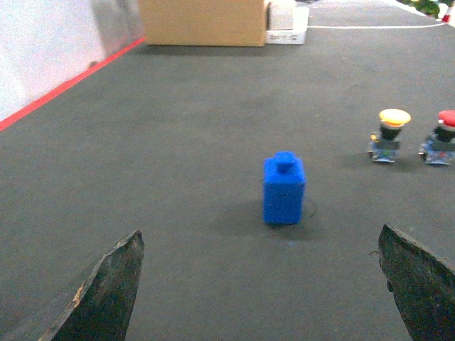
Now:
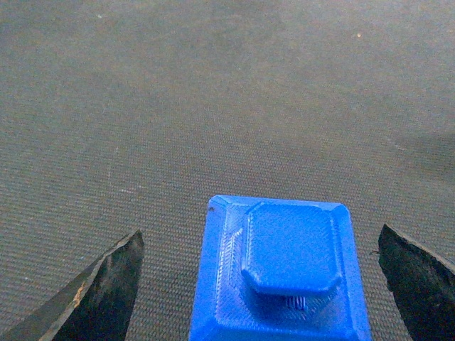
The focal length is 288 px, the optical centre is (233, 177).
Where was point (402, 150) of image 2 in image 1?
[334, 160]
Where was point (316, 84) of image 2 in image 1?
[296, 137]
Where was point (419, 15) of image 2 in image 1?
[349, 103]
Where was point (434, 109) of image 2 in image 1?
[350, 144]
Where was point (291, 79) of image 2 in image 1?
[285, 136]
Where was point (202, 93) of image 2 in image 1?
[244, 144]
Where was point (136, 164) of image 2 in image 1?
[223, 170]
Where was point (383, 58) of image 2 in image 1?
[329, 125]
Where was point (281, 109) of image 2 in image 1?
[281, 148]
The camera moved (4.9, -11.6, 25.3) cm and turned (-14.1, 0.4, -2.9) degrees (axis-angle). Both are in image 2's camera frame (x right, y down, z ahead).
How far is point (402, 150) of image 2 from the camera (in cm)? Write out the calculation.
In image 1: (334, 160)
Lens distortion: small
Corrected for the turn = (334, 160) rotated by (14.1, -0.4, 2.9) degrees = (339, 92)
Disparity in x = 339 - 402 = -63 px
Pixels from centre = 339 - 233 = 106 px
Depth = (focal length × move right - pixels from centre × move ahead) / disparity = (288 × 4.9 - 106 × 25.3) / (-63) = (1411.2 - 2681.8) / (-63) = -1270.6 / (-63) = 20.2 cm
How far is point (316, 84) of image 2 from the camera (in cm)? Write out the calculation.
In image 1: (296, 137)
Lens distortion: small
Corrected for the turn = (296, 137) rotated by (14.1, -0.4, 2.9) degrees = (302, 64)
Disparity in y = 64 - 84 = -20 px
Pixels from centre = 64 - 177 = -113 px
Depth = (focal length × move down - pixels from centre × move ahead) / disparity = (288 × (-11.6) - (-113) × 25.3) / (-20) = (-3340.8 - (-2858.9)) / (-20) = -481.9 / (-20) = 24.1 cm
